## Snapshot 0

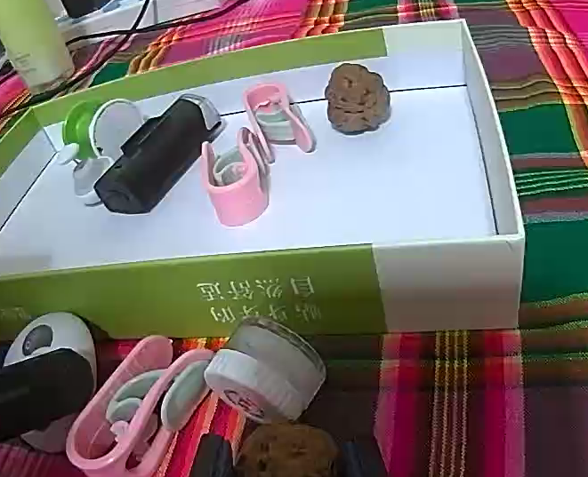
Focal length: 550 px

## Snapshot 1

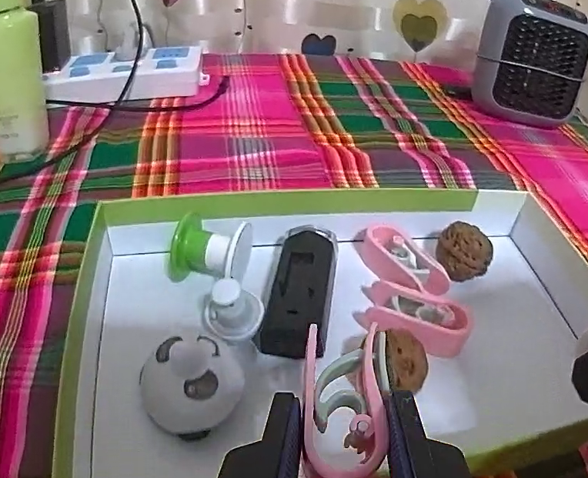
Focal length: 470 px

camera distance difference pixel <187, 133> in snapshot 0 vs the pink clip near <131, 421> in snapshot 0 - 111 millimetres
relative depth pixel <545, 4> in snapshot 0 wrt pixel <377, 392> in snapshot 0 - 171 millimetres
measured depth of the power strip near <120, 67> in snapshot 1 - 386 millimetres
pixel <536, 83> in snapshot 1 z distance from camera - 397 millimetres
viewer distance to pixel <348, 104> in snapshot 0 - 219 millimetres
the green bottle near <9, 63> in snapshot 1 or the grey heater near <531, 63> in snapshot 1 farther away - the grey heater
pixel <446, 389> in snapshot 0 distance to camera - 136 millimetres
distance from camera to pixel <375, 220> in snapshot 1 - 248 millimetres
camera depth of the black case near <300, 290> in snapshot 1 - 200 millimetres
